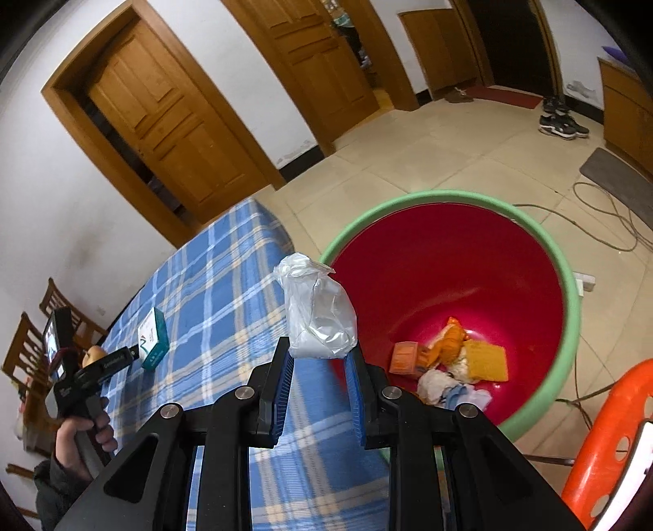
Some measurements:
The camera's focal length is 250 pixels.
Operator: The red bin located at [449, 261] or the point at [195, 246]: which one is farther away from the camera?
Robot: the point at [195, 246]
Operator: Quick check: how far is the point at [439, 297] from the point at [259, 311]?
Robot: 25.4 cm
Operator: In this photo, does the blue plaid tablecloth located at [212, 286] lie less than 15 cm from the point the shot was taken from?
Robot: no
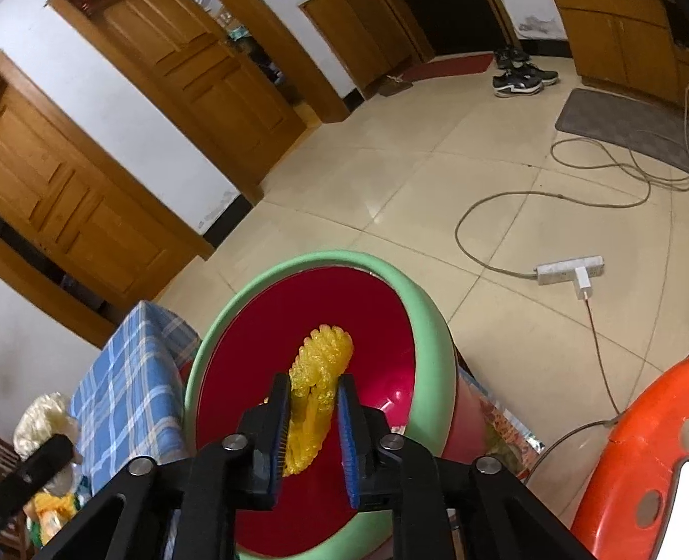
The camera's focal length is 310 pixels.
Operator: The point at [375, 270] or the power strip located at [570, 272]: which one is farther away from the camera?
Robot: the power strip located at [570, 272]
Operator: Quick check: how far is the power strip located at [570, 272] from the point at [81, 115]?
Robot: 212.5 cm
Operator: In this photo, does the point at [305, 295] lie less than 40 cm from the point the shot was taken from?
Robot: yes
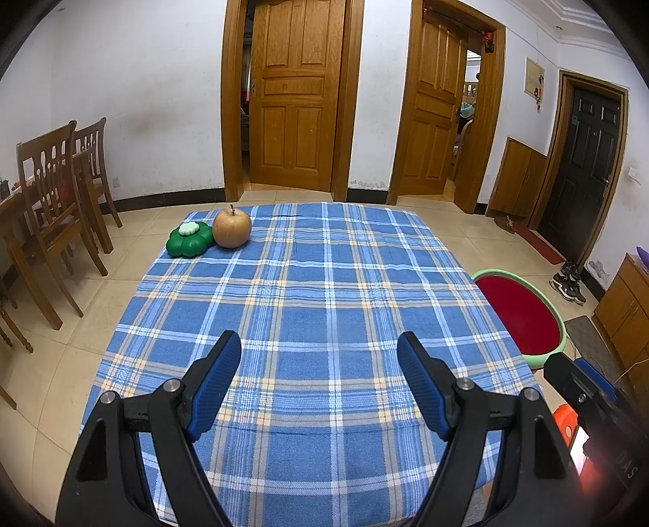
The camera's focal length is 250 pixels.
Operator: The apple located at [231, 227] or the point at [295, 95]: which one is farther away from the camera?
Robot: the point at [295, 95]
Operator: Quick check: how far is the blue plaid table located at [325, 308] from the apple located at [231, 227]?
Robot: 19.7 cm
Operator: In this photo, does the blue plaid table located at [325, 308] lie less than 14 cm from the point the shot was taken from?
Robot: no
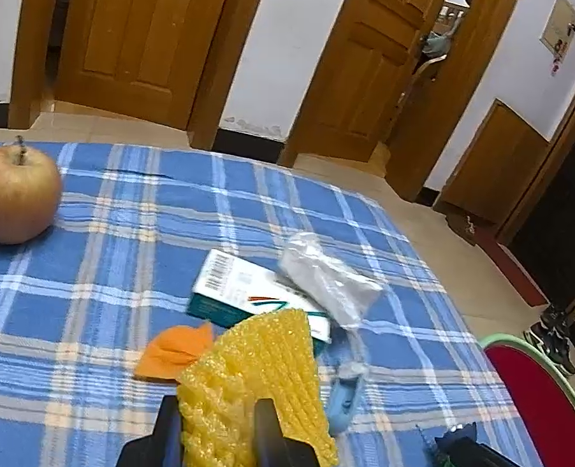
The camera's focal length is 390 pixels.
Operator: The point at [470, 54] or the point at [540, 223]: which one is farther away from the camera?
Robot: the point at [540, 223]
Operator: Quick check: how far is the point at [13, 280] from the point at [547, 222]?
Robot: 315.6 cm
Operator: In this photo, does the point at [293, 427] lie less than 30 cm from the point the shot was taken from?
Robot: yes
